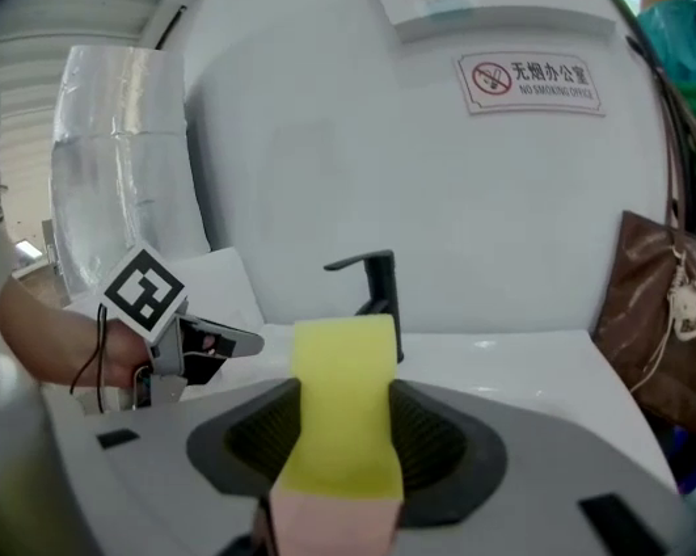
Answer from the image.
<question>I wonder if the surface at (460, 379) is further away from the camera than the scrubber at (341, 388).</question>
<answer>Yes.</answer>
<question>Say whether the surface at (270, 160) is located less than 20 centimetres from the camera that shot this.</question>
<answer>No.</answer>
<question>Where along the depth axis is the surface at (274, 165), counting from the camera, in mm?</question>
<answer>Around 410 millimetres.</answer>
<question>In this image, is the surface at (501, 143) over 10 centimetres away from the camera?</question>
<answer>Yes.</answer>
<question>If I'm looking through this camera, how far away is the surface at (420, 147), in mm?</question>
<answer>Around 288 millimetres.</answer>
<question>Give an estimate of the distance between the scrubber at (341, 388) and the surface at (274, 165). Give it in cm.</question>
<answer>Around 48 centimetres.</answer>
